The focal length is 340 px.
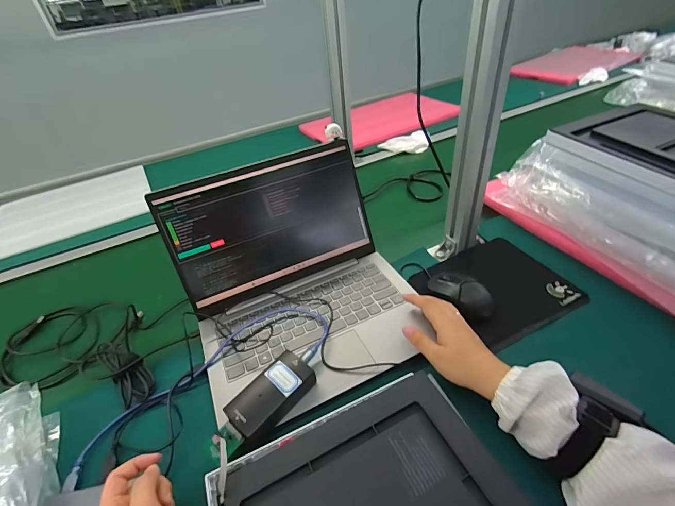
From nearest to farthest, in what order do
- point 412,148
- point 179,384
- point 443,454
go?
point 443,454 < point 179,384 < point 412,148

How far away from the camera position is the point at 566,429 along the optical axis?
32.4 cm

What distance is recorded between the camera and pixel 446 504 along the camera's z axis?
310 millimetres

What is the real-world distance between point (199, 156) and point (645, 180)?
118.2 cm

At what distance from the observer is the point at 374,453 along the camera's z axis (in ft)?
1.152

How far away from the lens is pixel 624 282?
0.515 metres

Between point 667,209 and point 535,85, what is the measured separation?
43.24 inches

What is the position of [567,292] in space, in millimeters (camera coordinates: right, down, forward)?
(356, 62, 530)

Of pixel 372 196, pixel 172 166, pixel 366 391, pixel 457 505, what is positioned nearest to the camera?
pixel 457 505

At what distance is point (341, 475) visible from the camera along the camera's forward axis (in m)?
0.340

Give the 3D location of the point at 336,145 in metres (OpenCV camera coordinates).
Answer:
(-0.002, -0.181, 0.577)

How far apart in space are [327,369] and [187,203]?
0.313 meters

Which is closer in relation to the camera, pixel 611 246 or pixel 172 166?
pixel 611 246

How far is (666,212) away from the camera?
1.574ft

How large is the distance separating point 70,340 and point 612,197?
2.973ft

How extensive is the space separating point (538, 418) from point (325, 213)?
41.1 centimetres

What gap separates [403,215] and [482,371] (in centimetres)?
52.5

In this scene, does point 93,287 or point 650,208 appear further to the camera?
point 93,287

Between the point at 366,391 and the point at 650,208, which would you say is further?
the point at 650,208

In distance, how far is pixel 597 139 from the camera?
601 mm

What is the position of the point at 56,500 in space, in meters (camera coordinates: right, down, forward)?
(-0.310, 0.273, 0.378)

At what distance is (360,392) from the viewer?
423 mm

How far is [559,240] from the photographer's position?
608 millimetres
